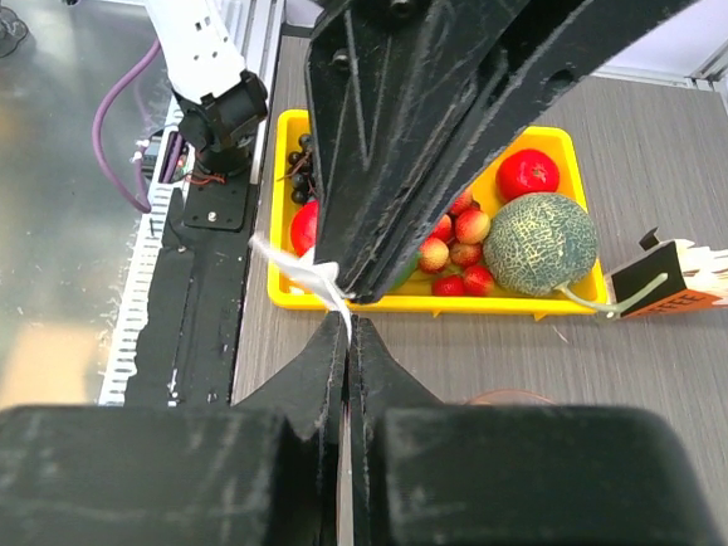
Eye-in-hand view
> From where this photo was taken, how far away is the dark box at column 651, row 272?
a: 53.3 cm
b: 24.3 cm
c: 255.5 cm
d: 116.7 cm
a
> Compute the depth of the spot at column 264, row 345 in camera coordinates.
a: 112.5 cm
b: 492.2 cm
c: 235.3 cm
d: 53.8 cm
d
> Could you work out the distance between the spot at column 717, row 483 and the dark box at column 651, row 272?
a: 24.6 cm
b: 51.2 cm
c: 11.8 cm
a
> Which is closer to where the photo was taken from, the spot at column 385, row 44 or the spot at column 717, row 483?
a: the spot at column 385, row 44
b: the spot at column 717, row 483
a
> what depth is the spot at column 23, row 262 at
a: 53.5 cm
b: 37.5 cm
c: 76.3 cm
a
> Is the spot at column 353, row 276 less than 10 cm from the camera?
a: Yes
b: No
b
